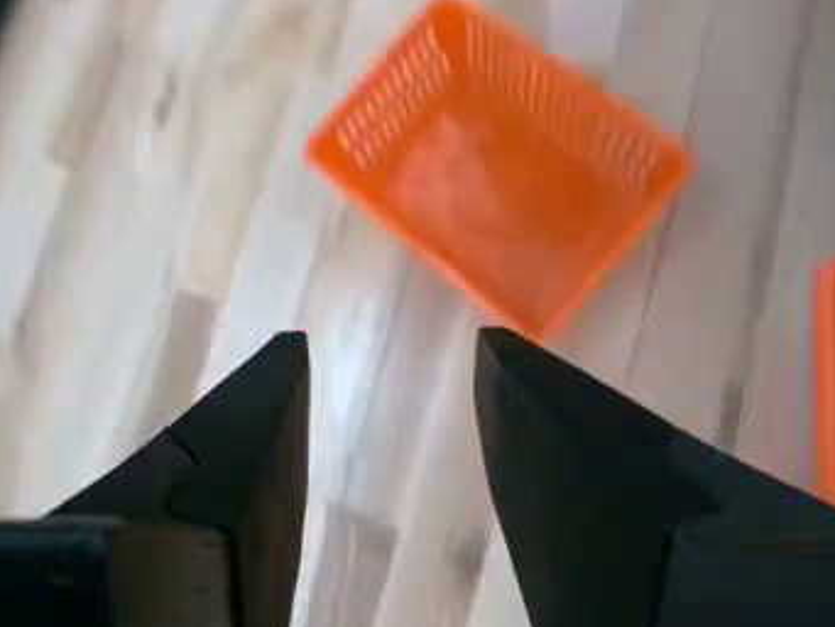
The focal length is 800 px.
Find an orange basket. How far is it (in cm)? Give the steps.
Pixel: (481, 145)
Edge pixels: (380, 64), (619, 256)
Size in the image = √((619 − 380)² + (256 − 64)²) = 307 px
Real size ≈ 15.5 cm
Distance from the camera = focal length × real size ÷ size in the image = 800 × 15.5 ÷ 307 = 40.4 cm
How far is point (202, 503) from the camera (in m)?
0.061
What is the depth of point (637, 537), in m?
0.063
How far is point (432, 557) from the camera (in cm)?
39.8
